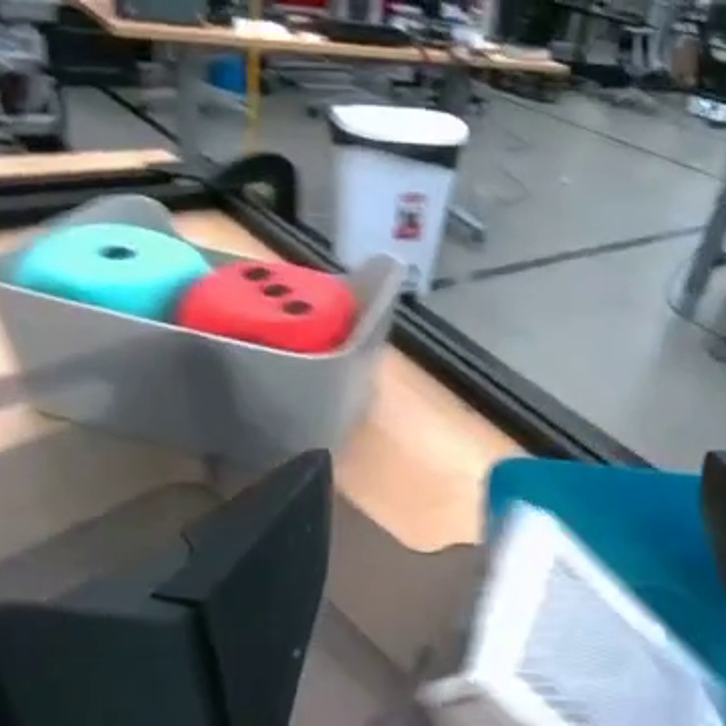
Q1. If you crop this photo a little at a time from the top edge, which of the white card near 559,603 or the cyan cube near 115,263 gets cut off first?
a. the cyan cube b. the white card
A1. a.

Q2. Sweeping your gaze up the frame from its lower edge, which would you notice first, the red cube near 267,303 or the white card near 559,603?
a. the white card b. the red cube
A2. a.

Q3. Suppose a caption reads 'the white card near 559,603 appears on the right side of the red cube near 267,303'. Is the caption in error?
a. no b. yes
A3. a.

Q4. Suppose the cyan cube near 115,263 is pushed on its left side, camera view. Does it slide toward the red cube near 267,303?
a. yes b. no
A4. a.

Q5. Which word wrongly describes where the cyan cube near 115,263 is relative to the white card near 559,603, right or left?
a. left b. right
A5. b.

